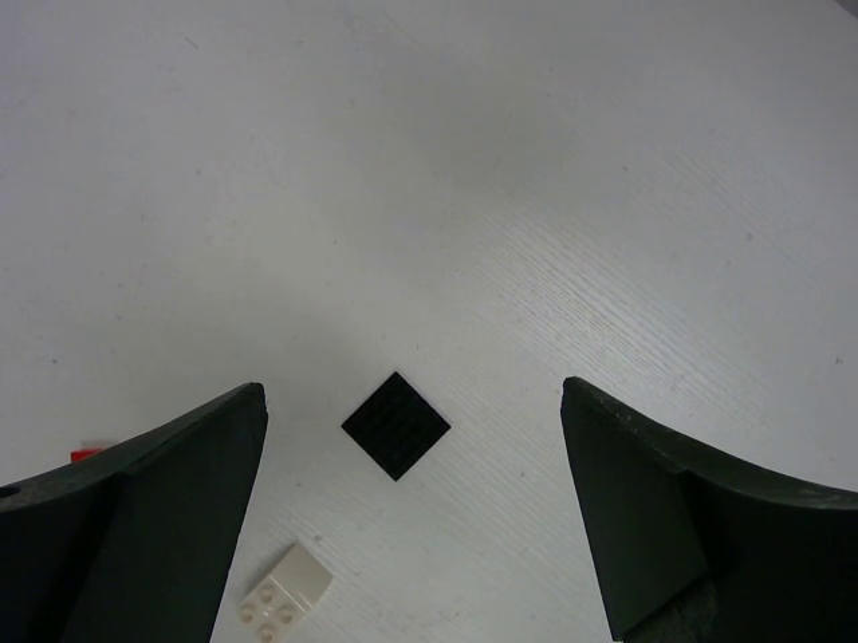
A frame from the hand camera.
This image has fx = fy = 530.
Query: To look directly at the cream brick @ (284, 595), should a person facing the camera head-on turn right or left?
[A] right [B] left
Result: A
Query: If you counted objects on each side of the photo's vertical midline, which side's count, right or left, would include the cream brick @ (284, 595)?
[A] right [B] left
Result: B
